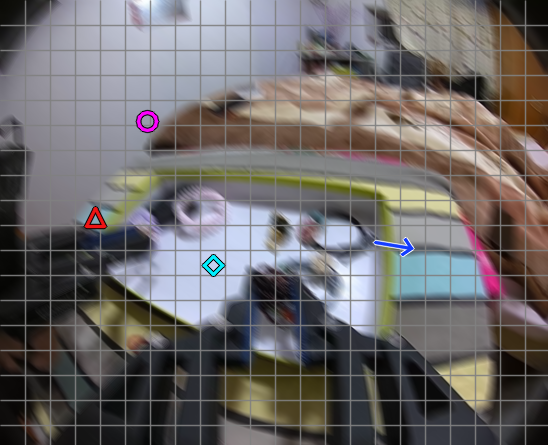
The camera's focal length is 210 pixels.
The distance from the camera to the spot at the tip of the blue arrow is 160mm.
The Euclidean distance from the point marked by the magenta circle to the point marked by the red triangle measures 1258mm.
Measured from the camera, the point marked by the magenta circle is 1124mm away.
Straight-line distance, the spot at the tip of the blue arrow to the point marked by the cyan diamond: 177mm.
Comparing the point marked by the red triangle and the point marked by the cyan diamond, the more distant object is the point marked by the red triangle.
